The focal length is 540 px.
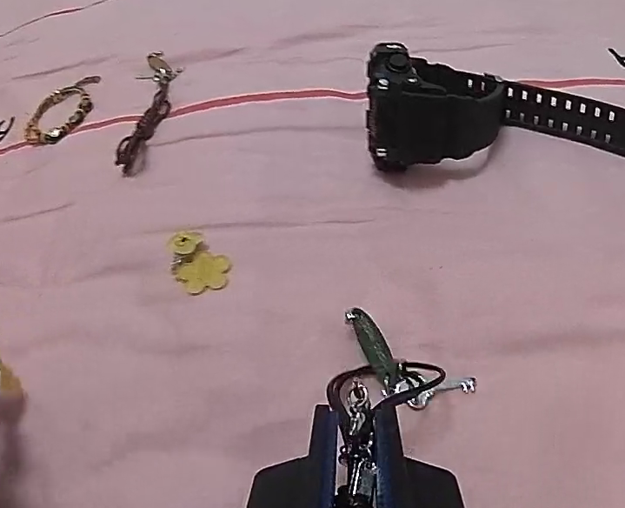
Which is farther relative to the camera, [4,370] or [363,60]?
[363,60]

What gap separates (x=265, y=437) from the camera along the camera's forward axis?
15.9cm

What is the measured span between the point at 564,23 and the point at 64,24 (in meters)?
0.439

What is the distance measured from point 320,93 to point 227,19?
140 millimetres

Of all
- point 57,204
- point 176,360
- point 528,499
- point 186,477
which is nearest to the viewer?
point 528,499

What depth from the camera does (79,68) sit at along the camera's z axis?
1.214 ft

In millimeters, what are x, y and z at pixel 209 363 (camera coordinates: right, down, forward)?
(-36, 37, 181)

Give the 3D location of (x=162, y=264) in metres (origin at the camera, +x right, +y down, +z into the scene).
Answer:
(-0.062, 0.004, 0.216)

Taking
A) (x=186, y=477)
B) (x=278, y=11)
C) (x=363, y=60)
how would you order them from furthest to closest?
1. (x=278, y=11)
2. (x=363, y=60)
3. (x=186, y=477)

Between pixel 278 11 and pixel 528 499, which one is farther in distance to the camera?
pixel 278 11

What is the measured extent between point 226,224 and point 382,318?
8.2 centimetres

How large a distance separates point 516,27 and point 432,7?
2.34 inches

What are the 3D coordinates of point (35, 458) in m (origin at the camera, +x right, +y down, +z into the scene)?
(-0.106, 0.073, 0.170)

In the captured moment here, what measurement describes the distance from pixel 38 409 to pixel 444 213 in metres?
0.177

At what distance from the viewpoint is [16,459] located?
171mm

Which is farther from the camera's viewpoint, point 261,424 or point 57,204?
point 57,204

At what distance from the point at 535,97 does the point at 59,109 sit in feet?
0.983

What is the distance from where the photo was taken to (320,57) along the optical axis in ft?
0.982

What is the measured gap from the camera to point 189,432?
165 mm

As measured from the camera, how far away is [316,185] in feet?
0.750

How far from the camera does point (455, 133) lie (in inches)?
8.01

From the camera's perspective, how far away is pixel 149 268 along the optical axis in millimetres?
216

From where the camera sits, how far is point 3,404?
0.620ft
